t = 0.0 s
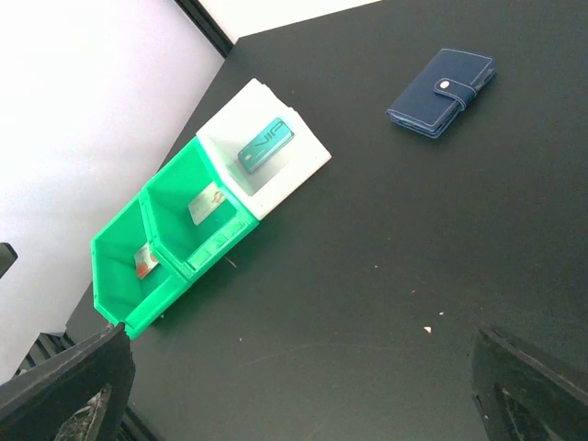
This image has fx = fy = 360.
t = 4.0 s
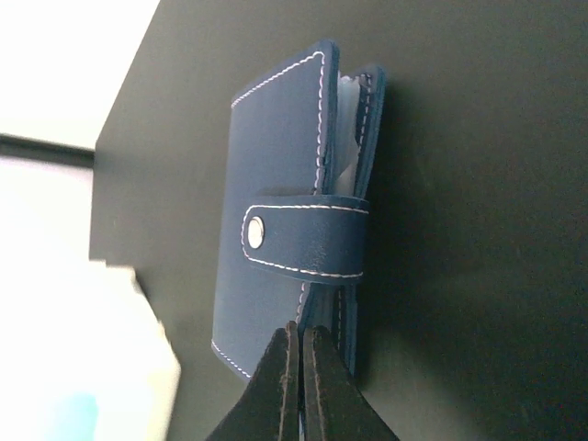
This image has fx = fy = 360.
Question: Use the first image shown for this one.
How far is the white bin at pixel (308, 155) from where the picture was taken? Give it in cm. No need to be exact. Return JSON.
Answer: {"answer_cm": 43}

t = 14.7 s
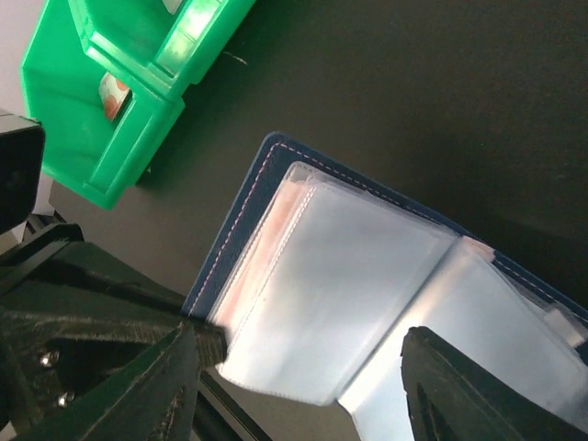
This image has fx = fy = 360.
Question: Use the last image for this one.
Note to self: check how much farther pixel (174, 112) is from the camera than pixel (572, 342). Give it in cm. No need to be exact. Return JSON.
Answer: {"answer_cm": 18}

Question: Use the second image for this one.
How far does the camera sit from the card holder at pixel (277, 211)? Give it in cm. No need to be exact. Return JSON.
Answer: {"answer_cm": 10}

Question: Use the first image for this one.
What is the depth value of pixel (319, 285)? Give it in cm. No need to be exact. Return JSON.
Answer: {"answer_cm": 39}

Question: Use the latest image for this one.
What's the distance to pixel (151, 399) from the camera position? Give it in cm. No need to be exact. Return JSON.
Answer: {"answer_cm": 7}

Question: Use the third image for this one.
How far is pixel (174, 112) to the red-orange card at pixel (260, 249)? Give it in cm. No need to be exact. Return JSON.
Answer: {"answer_cm": 21}

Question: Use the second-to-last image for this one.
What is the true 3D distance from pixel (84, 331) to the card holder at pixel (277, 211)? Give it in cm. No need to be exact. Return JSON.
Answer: {"answer_cm": 18}

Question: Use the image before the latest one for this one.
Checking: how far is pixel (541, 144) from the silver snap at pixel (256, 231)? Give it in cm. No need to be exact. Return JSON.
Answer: {"answer_cm": 7}

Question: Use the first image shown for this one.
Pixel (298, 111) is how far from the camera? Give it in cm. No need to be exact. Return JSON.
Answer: {"answer_cm": 56}

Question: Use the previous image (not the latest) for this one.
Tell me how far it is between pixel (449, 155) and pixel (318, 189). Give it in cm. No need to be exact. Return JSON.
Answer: {"answer_cm": 3}

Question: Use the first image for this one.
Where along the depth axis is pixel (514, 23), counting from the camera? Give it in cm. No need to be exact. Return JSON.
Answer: {"answer_cm": 41}

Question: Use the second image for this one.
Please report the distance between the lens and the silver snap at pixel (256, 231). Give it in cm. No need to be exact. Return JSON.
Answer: {"answer_cm": 11}

